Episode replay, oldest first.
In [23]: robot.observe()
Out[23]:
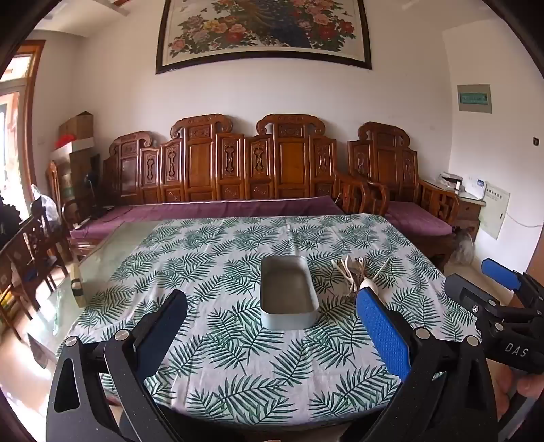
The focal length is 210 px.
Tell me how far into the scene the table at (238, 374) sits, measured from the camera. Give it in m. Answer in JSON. {"value_m": 0.31}
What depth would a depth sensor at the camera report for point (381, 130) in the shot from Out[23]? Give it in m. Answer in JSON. {"value_m": 1.41}
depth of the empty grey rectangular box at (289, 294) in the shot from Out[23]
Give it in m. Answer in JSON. {"value_m": 0.51}
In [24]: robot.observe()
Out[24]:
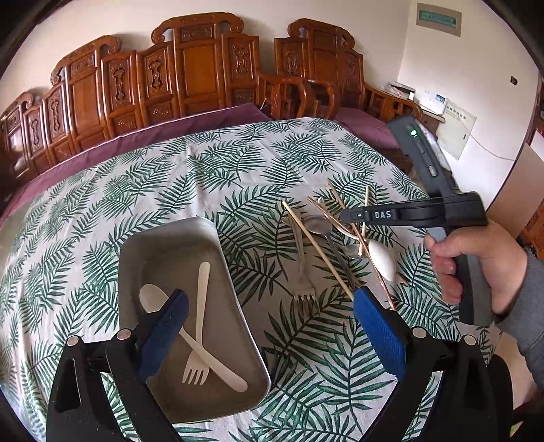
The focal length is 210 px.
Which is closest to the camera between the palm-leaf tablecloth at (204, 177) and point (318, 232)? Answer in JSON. {"value": "point (318, 232)"}
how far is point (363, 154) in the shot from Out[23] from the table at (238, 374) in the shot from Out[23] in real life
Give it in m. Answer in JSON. {"value_m": 1.67}
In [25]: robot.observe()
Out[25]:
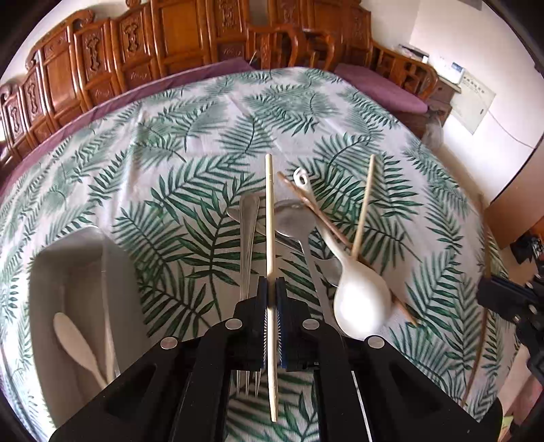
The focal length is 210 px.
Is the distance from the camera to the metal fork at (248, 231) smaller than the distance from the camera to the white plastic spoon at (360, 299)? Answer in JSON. {"value": false}
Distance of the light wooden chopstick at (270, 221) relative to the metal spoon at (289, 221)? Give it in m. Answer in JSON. {"value_m": 0.05}
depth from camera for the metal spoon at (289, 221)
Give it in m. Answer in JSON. {"value_m": 0.20}
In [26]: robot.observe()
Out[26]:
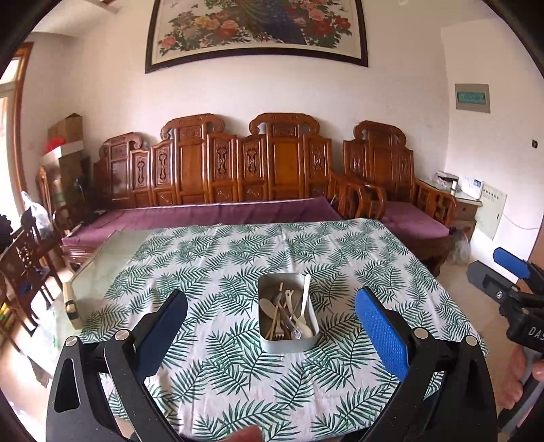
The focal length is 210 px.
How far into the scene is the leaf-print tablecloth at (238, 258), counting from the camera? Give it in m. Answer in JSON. {"value_m": 0.69}
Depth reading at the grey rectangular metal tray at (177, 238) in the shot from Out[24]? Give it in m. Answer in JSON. {"value_m": 0.24}
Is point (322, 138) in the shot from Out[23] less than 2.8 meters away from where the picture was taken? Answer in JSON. {"value": true}
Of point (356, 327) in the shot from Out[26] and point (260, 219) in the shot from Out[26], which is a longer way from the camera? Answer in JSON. {"value": "point (260, 219) in the shot from Out[26]"}
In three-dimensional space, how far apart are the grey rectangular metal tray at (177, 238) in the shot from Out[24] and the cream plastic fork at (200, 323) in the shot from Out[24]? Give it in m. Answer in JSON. {"value_m": 0.11}
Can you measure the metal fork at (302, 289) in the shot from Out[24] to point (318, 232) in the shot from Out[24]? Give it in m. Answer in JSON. {"value_m": 0.10}
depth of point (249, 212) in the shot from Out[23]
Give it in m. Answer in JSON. {"value_m": 1.30}
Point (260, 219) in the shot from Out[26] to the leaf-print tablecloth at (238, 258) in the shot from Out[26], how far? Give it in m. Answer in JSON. {"value_m": 0.56}
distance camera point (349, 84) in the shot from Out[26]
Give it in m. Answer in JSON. {"value_m": 1.27}
